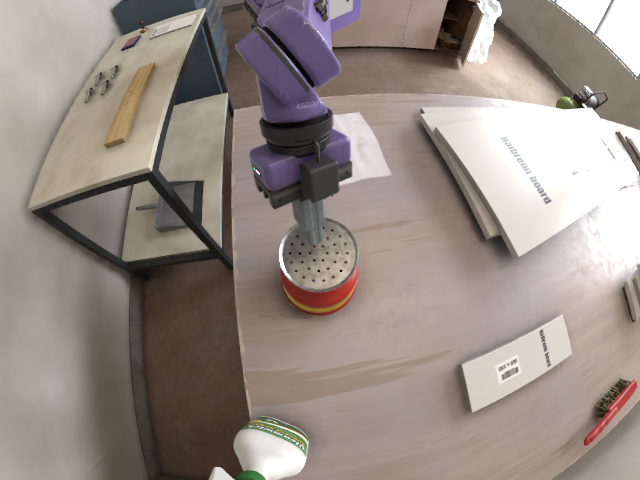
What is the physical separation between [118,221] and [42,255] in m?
0.536

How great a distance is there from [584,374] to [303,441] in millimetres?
665

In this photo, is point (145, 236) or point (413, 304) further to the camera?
point (145, 236)

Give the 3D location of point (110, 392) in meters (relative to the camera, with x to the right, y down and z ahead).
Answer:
(-0.860, 0.626, 0.812)

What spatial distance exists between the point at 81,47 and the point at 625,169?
92.34 inches

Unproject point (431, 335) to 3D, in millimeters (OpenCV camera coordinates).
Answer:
(206, 176, 472)

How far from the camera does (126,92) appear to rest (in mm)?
680

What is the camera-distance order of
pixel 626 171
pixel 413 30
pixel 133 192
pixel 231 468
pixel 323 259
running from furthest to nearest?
pixel 413 30, pixel 133 192, pixel 231 468, pixel 626 171, pixel 323 259

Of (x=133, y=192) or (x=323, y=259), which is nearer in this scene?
(x=323, y=259)

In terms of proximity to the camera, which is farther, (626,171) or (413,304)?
(626,171)

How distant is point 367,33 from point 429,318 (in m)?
2.373

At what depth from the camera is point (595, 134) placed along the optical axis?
26.06 inches

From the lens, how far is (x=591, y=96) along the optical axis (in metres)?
1.379

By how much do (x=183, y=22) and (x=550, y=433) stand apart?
1895 millimetres

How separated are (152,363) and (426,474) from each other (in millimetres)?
1265

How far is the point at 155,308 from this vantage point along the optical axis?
1219 millimetres

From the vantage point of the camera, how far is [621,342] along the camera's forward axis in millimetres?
423

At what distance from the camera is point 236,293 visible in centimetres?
50.6

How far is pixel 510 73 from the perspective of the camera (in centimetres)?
210.0

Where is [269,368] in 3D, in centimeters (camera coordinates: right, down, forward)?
(-8.8, 22.4, 45.3)

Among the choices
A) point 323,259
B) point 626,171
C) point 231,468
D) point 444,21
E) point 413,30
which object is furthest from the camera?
point 444,21

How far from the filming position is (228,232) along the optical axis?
1.382 meters

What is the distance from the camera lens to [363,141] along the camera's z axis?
2.130ft
